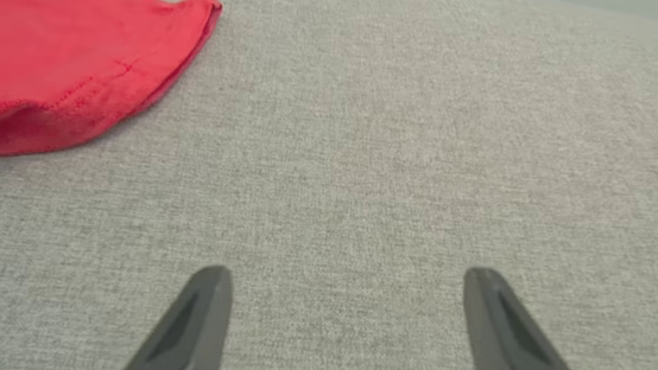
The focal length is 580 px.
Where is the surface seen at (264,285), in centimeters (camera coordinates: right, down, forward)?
(-1.9, 2.9, 16.8)

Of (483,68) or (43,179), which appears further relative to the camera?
(483,68)

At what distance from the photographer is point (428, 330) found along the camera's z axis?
164 mm

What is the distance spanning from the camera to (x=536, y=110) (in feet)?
0.85

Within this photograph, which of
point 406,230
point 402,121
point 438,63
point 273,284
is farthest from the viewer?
point 438,63

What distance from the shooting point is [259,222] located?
0.19 meters

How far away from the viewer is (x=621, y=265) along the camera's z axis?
0.20m

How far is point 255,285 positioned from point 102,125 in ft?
0.27

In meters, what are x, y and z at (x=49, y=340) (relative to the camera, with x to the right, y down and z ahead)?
(-0.073, 0.040, 0.146)

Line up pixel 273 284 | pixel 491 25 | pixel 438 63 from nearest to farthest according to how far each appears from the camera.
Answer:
pixel 273 284
pixel 438 63
pixel 491 25

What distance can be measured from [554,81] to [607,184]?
0.248ft

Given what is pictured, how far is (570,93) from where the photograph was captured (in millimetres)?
281

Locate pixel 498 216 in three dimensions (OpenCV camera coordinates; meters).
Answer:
(0.060, 0.011, 0.203)

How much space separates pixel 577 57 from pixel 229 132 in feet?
0.66

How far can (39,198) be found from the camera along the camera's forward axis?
18.0cm

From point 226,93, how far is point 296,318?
11.0 cm

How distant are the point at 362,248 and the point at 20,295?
3.92 inches

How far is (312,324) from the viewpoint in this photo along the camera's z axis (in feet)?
0.53

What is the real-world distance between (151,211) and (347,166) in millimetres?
70

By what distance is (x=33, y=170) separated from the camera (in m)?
0.19

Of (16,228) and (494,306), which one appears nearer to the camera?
(494,306)

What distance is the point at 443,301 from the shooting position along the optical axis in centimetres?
17.2
